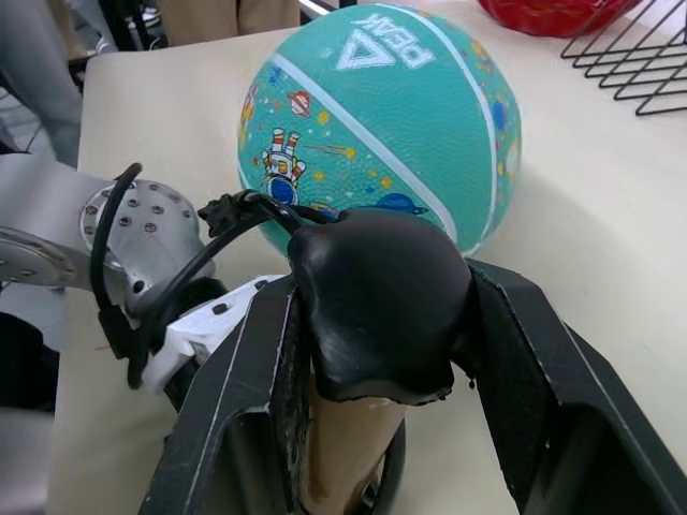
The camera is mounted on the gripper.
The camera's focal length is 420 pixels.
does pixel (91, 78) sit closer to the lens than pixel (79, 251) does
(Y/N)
N
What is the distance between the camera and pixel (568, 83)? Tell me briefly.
Looks like 48.7 cm.
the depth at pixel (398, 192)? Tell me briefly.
That's 20.0 cm.
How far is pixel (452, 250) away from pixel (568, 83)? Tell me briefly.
roughly 50.8 cm
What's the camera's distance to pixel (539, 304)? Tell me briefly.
Roughly 7.1 cm from the viewpoint.
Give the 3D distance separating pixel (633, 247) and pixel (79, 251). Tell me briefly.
The distance is about 37.1 cm.
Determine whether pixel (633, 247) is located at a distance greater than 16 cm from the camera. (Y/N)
Y
